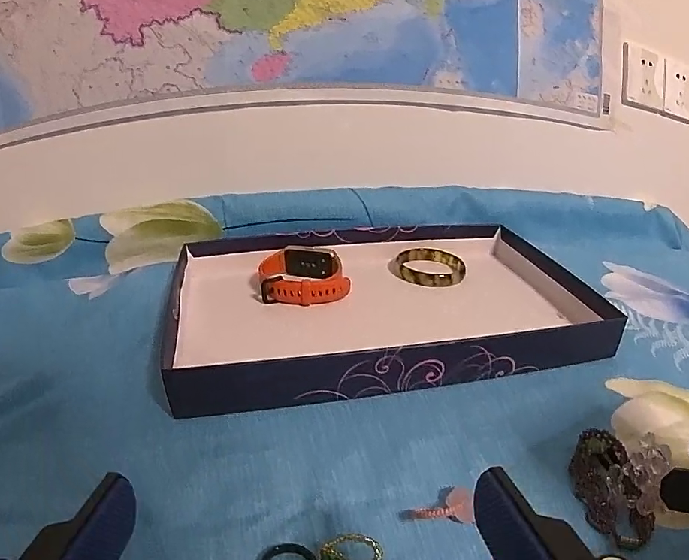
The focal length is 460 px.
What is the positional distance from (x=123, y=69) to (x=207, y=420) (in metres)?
0.358

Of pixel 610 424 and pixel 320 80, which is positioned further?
pixel 320 80

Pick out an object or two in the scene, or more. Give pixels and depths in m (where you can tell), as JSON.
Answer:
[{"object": "orange watch", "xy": [303, 276]}, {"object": "green ring", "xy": [350, 554]}, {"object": "mottled bangle", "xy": [430, 269]}, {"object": "box", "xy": [388, 383], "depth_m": 0.246}]

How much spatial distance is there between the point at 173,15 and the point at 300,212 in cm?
24.2

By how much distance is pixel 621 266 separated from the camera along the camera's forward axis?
1.448ft

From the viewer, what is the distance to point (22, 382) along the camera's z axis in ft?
0.775

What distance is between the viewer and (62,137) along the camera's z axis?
39.4 centimetres

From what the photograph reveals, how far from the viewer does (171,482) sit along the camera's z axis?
18.4cm

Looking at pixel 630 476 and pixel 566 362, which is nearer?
pixel 630 476

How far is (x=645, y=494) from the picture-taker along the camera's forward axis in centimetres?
17.6

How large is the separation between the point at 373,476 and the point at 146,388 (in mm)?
140

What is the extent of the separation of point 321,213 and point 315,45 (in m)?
0.174

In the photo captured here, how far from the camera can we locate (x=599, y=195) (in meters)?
0.561

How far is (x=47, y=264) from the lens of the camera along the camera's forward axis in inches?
16.11

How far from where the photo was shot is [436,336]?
305 millimetres

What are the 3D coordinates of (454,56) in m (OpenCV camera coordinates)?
(0.122, -0.246, 0.453)

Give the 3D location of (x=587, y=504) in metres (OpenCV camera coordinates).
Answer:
(0.116, 0.098, 0.175)

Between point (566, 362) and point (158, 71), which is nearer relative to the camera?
point (566, 362)
